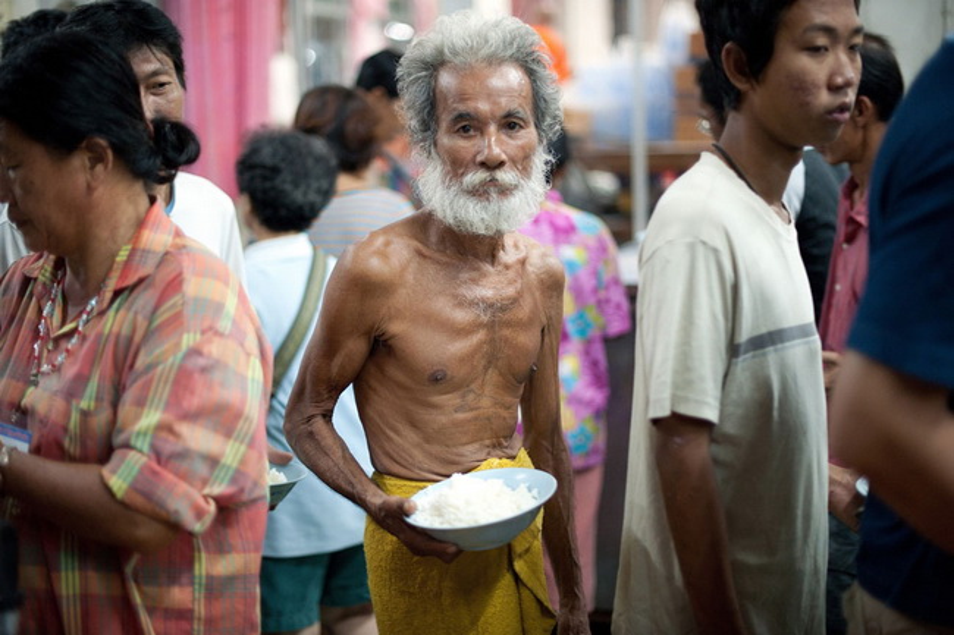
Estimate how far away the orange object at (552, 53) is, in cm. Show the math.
Edges: (542, 24), (567, 81)
True size ≈ 41.7 cm
Apparent size = √((567 − 542)² + (81 − 24)²) = 62 px
Focal length ≈ 1020 px
Distance from the camera = focal length × true size ÷ apparent size = 1020 × 41.7 ÷ 62 = 686.0 cm
